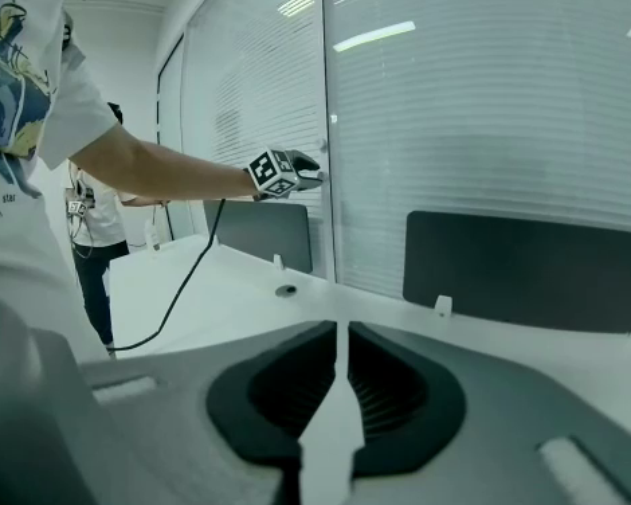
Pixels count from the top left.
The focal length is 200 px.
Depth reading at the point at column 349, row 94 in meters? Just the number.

0.426

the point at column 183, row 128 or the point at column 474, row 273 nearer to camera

point at column 474, row 273

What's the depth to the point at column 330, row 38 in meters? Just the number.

0.386

